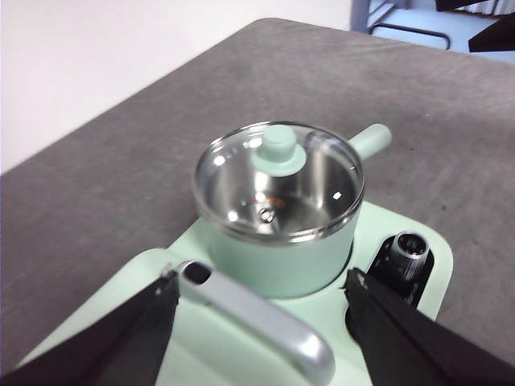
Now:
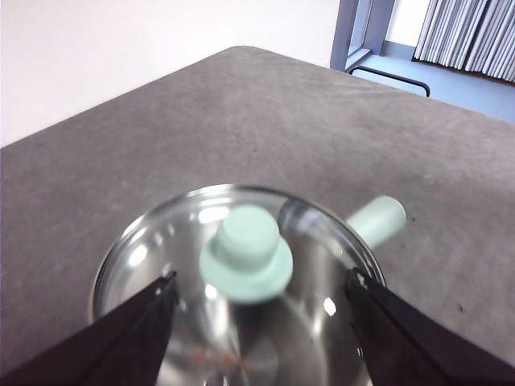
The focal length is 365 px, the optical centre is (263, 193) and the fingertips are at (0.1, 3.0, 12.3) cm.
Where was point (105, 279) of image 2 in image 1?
[201, 168]
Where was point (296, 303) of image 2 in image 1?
[308, 197]
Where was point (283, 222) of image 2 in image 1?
[302, 141]
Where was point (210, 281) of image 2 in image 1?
[258, 169]
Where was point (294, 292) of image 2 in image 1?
[307, 191]
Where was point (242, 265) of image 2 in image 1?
[276, 157]
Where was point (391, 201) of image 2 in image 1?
[381, 127]
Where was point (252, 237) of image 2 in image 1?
[281, 139]
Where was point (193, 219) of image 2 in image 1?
[246, 145]
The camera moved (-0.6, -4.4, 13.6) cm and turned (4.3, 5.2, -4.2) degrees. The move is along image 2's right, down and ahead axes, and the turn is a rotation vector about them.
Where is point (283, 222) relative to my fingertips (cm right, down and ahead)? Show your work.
In image 1: (302, 141)
Lens distortion: small
Corrected for the turn = (302, 141) rotated by (-4.3, -5.2, 4.2) degrees = (271, 171)
Shift in y = 171 - 222 = -51 px
Pixels from centre = 171 - 193 = -22 px
Depth = (focal length * move down - pixels from centre * move ahead) / shift = (365 * (-4.4) - (-22) * 13.6) / (-51) = (-1606 - (-299.2)) / (-51) = -1306.8 / (-51) = 25.6 cm
Right of the camera = (x - centre x) * depth / focal length = (283 - 263) * 25.6 / 365 = 1.4 cm
Down from the camera = (y - centre y) * depth / focal length = (222 - 193) * 25.6 / 365 = 2.0 cm
From the fingertips = (right, down, depth) - fingertips = (1.4, 2.0, 25.6) - (0.1, 3.0, 12.3) = (1.3, -1.0, 13.3) cm
Would closing now pinch that exact spot? no
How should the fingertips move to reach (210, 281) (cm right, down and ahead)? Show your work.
In image 1: (258, 169)
Lens distortion: small
Corrected for the turn = (258, 169) rotated by (-4.3, -5.2, 4.2) degrees = (226, 195)
Shift in y = 195 - 281 = -86 px
Pixels from centre = 195 - 193 = 2 px
Depth = (focal length * move down - pixels from centre * move ahead) / shift = (365 * (-4.4) - 2 * 13.6) / (-86) = (-1606 - 27.2) / (-86) = -1633.2 / (-86) = 19.0 cm
Right of the camera = (x - centre x) * depth / focal length = (210 - 263) * 19.0 / 365 = -2.8 cm
Down from the camera = (y - centre y) * depth / focal length = (281 - 193) * 19.0 / 365 = 4.6 cm
From the fingertips = (right, down, depth) - fingertips = (-2.8, 4.6, 19.0) - (0.1, 3.0, 12.3) = (-2.9, 1.6, 6.7) cm
Would closing now pinch that exact spot? no
